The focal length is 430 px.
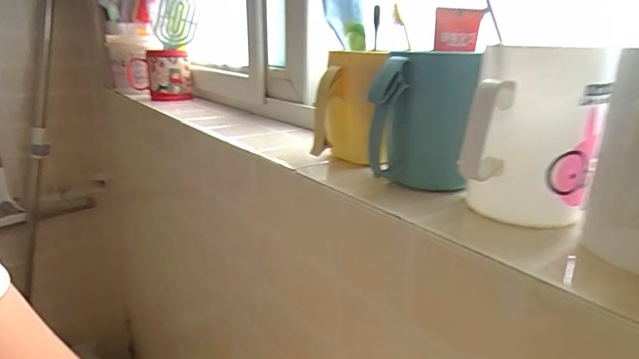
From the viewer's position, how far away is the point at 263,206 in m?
0.472

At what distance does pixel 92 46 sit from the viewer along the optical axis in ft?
3.559

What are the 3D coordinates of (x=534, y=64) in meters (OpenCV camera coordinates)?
(0.131, -0.070, 0.262)

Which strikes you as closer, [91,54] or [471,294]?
[471,294]

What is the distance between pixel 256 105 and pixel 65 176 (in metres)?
0.762

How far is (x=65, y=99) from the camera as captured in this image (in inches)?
45.25

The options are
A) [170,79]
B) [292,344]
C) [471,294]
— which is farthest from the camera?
[170,79]

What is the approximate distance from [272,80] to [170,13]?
31.9 cm

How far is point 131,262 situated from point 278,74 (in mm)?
926

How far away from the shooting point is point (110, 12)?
3.374 feet

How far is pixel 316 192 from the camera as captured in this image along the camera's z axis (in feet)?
1.246

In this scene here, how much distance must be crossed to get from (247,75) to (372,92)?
47.5 centimetres

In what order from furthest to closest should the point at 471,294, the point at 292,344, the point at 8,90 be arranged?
the point at 8,90 > the point at 292,344 > the point at 471,294

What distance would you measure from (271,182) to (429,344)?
0.734ft

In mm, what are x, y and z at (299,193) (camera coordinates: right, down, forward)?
(-19, 13, 405)

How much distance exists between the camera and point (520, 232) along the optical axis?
283 millimetres

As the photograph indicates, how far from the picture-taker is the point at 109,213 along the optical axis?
1.303m

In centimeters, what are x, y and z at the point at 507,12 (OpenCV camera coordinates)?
(13.4, -11.9, 30.5)

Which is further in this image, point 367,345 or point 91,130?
point 91,130

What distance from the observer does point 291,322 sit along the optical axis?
45.4cm

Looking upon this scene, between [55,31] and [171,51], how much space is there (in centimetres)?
48.5

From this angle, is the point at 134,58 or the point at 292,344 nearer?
the point at 292,344

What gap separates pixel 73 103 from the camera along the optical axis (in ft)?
3.771
